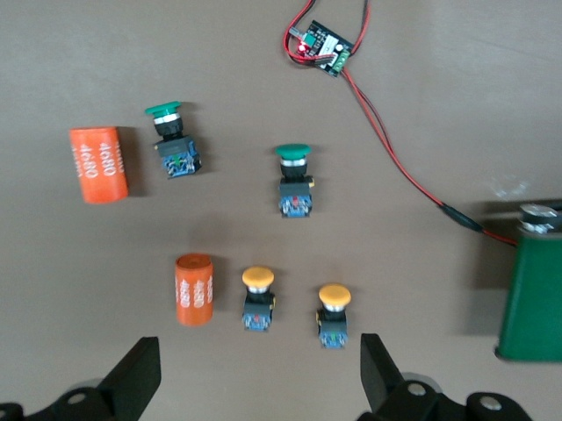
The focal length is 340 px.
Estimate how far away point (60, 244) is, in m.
0.443
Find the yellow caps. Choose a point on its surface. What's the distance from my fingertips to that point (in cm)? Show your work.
Where the fingertips would meet: pixel (262, 342), depth ≈ 16.4 cm
Yellow caps: pixel (258, 279), depth ≈ 41.4 cm
Ahead = object depth - fingertip depth = 41.4 - 16.4 = 25.0 cm
Right of the fingertips ≈ -2.0 cm
Down from the fingertips ≈ 1.7 cm
Straight-line distance = √(ahead² + right² + down²) = √(25.0² + (-2.0)² + 1.7²) = 25.1 cm
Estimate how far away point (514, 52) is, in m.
0.342
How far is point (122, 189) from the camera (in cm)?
38.6
